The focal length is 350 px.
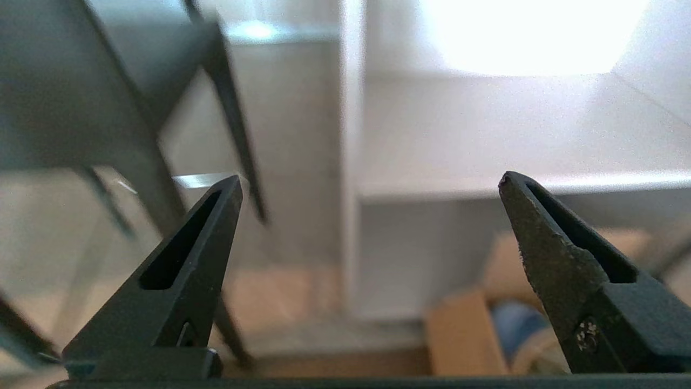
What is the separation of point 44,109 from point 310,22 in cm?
187.5

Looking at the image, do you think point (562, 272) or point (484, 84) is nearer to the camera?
point (562, 272)

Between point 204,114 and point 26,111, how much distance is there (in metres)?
1.214

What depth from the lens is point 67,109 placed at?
31.5 cm

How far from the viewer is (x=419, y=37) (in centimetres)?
62.9

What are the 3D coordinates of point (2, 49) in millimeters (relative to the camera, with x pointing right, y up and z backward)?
(-276, 118, -275)

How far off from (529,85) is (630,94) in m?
0.171

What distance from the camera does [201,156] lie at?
1247 millimetres

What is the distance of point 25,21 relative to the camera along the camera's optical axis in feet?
0.865

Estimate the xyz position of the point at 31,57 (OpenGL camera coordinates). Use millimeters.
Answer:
(-260, 115, -281)

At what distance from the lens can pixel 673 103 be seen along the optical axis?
567mm

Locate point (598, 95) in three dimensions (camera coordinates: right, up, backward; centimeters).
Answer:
(44.2, 18.0, -60.6)

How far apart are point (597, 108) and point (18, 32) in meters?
0.744

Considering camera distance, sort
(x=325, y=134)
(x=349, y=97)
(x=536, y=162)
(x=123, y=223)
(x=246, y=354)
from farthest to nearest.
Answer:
(x=325, y=134), (x=123, y=223), (x=246, y=354), (x=536, y=162), (x=349, y=97)

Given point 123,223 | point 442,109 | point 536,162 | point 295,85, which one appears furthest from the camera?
point 295,85

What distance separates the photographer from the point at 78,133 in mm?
332

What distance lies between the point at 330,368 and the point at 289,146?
31.41 inches

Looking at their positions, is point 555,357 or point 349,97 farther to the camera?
point 555,357

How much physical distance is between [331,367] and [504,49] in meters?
0.716

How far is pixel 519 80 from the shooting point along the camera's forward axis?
0.647 m

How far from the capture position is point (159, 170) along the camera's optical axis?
15.09 inches

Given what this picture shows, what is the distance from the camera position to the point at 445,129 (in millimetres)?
531
